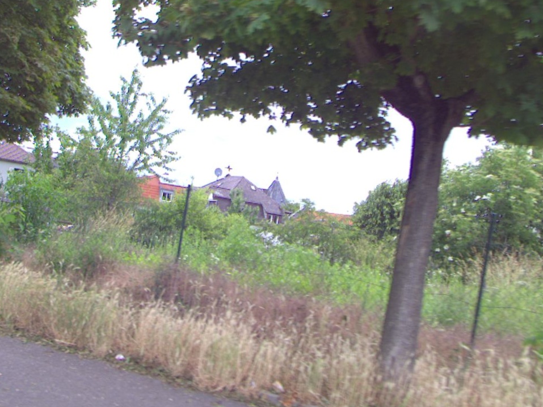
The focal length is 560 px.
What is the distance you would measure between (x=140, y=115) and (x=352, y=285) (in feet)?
43.3

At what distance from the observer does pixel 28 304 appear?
213 inches

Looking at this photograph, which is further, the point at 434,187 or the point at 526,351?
the point at 526,351

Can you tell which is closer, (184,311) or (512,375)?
(512,375)

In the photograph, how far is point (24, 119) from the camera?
24.6 feet

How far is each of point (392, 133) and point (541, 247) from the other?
41.6 feet

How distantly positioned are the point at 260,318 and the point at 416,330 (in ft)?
5.80

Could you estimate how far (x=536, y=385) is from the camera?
15.4 ft

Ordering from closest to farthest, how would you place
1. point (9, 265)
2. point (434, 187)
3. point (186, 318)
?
point (434, 187)
point (186, 318)
point (9, 265)

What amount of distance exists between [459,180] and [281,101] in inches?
393

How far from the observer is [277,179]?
69.2 meters

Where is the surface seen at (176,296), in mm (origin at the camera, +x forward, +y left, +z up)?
(6022, 1051, -983)

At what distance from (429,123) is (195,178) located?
1666 cm

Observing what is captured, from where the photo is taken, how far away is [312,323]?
548 cm

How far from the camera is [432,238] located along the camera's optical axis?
444cm

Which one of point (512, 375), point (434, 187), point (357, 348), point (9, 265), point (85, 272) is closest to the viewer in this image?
point (434, 187)

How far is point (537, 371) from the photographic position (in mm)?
4578

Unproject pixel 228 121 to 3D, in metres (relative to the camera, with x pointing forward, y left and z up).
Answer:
(5.67, 0.45, 0.80)

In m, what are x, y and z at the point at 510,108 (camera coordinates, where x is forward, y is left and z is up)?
(3.81, -1.49, 0.57)

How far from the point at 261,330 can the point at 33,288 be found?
2.37 m

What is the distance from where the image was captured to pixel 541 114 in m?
3.69

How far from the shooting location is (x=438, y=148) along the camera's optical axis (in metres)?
4.32

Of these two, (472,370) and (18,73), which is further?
(18,73)
